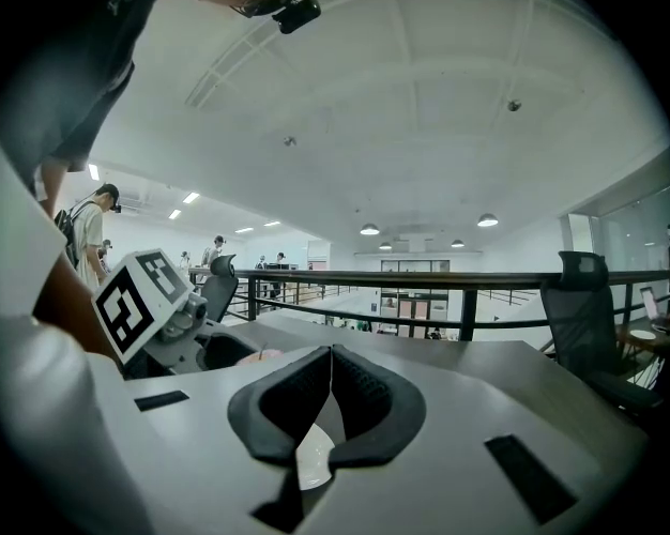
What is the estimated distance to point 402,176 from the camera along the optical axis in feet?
11.220

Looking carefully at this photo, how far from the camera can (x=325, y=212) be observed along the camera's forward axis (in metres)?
4.878

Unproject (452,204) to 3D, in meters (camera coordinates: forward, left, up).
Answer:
(4.227, -3.667, 1.947)

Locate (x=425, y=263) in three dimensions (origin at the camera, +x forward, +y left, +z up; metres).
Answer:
(6.240, -3.768, 0.149)

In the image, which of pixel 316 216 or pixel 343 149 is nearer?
pixel 343 149

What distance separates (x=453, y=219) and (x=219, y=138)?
7.059 metres

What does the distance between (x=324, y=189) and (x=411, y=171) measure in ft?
7.200

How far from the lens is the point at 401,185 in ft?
12.393

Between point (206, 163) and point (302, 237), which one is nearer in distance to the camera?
point (206, 163)

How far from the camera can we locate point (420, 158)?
9.319 ft

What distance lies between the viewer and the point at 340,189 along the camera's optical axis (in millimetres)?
4005

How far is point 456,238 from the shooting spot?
17.773ft

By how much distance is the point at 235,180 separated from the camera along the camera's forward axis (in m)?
2.903

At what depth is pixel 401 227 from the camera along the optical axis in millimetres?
6027

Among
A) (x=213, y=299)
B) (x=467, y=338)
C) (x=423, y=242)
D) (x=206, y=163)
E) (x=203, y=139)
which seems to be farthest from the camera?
(x=423, y=242)

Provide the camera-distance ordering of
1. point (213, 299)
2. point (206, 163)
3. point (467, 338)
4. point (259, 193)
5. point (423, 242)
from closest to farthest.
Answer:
point (467, 338), point (213, 299), point (206, 163), point (259, 193), point (423, 242)

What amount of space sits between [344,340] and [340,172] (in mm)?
3737

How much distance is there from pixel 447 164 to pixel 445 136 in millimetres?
815

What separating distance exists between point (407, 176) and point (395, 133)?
1.273 m

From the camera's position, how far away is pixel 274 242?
256.28 inches

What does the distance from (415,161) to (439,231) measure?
12.080 ft

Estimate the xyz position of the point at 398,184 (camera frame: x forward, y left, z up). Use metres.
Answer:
(3.737, -1.642, 2.133)

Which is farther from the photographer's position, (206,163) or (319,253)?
(319,253)
